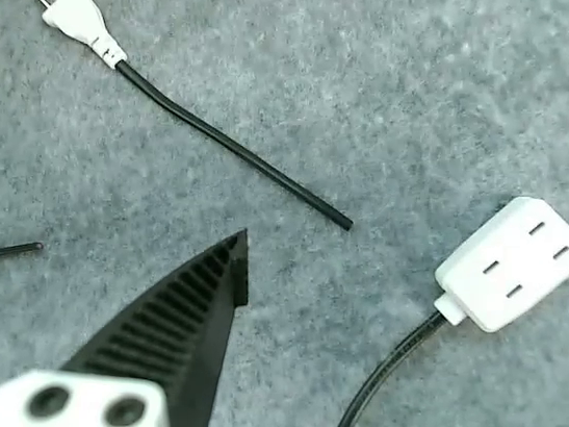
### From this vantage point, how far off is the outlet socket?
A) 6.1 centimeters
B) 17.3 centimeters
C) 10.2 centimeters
B

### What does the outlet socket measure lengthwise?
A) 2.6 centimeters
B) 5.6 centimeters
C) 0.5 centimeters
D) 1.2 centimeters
B

